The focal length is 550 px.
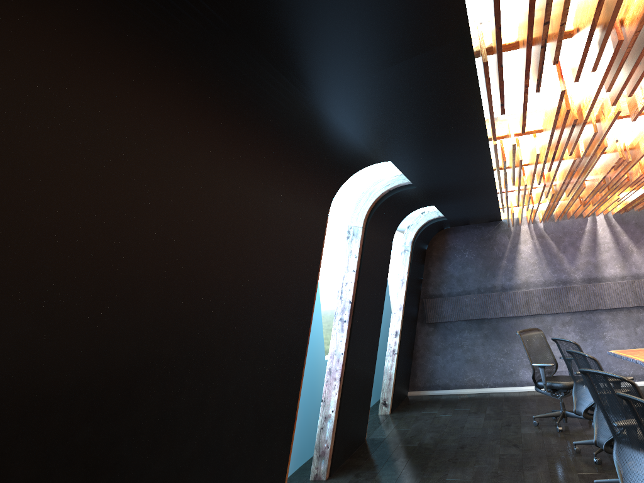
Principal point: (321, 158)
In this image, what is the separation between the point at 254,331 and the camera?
3877mm

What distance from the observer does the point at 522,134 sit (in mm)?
4784

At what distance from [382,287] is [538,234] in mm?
4301

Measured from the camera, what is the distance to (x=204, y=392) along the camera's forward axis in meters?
3.31

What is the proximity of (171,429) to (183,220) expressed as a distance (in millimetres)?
1154

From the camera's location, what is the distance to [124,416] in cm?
263

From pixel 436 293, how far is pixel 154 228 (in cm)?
888

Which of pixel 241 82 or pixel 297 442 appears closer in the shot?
pixel 241 82

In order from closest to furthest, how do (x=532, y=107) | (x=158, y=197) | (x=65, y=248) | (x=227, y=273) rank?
(x=65, y=248)
(x=158, y=197)
(x=227, y=273)
(x=532, y=107)

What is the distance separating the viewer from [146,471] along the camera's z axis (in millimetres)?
2835

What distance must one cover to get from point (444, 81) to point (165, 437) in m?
2.53

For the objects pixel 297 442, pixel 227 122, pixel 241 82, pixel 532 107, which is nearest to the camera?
pixel 241 82

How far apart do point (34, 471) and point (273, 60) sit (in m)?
2.04

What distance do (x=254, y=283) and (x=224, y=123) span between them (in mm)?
1278

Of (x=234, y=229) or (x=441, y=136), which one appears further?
(x=441, y=136)

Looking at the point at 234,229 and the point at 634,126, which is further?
the point at 634,126

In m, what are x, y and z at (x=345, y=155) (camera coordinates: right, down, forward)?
(0.20, -0.03, 4.59)

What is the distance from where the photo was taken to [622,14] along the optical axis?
271cm

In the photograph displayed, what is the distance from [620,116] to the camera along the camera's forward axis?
4.52 meters

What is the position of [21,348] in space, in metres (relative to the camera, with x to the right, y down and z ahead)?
(-1.11, 0.70, 2.03)

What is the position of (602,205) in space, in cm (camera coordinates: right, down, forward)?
(471, 79, 926)

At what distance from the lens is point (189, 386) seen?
3146 mm

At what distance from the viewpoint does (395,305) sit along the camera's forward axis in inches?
367
